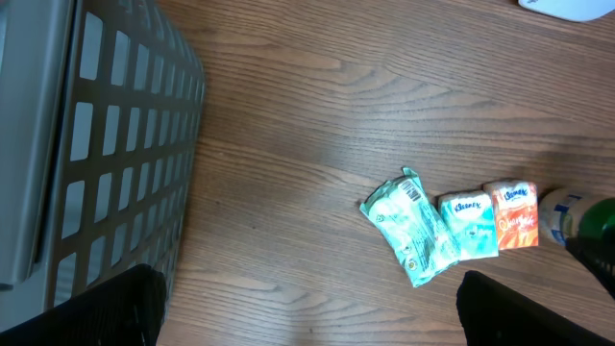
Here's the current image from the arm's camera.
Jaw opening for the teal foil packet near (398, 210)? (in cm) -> I'd estimate 6.4cm.
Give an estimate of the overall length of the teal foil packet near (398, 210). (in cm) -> About 11.6cm, I think.
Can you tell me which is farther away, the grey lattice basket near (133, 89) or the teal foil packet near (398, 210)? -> Farther: the teal foil packet
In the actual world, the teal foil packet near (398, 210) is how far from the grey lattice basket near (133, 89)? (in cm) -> roughly 28.6cm
